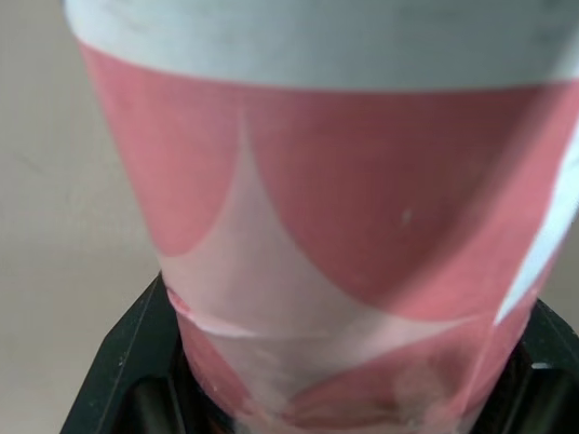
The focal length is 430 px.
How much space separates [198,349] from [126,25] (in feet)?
0.141

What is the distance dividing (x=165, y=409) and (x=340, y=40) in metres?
0.055

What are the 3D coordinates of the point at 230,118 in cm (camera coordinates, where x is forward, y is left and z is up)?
(4.5, 0.6, 1.1)

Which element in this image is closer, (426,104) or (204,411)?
(426,104)

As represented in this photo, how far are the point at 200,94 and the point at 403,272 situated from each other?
3.1 centimetres

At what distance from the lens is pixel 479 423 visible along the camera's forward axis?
68 mm

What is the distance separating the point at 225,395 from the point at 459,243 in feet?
0.127

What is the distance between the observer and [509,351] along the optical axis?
6.4 cm

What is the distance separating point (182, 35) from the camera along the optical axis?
4.3 centimetres

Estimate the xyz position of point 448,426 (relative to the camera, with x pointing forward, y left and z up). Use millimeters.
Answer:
(62, -24, -31)

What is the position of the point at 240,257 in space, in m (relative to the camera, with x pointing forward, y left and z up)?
(0.053, 0.006, -0.005)

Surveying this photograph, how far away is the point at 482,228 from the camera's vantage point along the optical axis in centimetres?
4.9

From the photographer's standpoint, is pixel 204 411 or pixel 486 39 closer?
pixel 486 39

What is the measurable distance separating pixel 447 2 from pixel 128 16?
3.3 cm

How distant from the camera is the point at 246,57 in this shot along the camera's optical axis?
1.65 inches

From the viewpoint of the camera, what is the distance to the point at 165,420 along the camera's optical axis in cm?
6.2

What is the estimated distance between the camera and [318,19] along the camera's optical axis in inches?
1.56

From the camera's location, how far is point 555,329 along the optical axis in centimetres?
6.7

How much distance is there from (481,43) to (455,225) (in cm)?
1.9

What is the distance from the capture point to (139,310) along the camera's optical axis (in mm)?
71

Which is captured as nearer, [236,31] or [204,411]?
[236,31]
